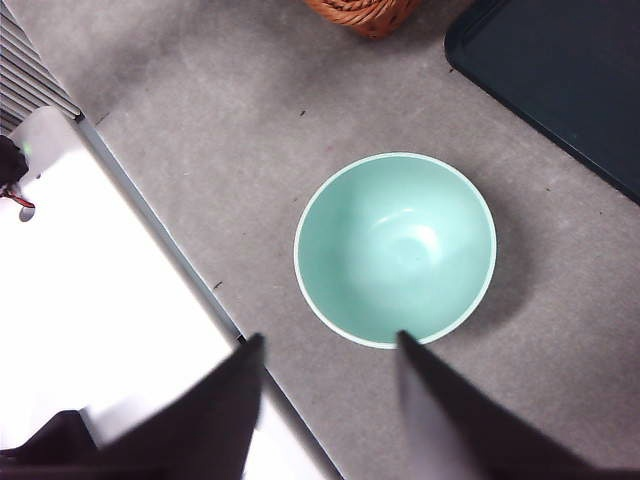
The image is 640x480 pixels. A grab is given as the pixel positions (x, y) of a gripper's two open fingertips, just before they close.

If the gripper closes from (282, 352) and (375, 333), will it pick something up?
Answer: No

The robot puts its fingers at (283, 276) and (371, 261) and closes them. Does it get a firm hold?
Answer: Yes

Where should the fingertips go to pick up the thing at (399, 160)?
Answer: [[284, 253], [377, 242]]

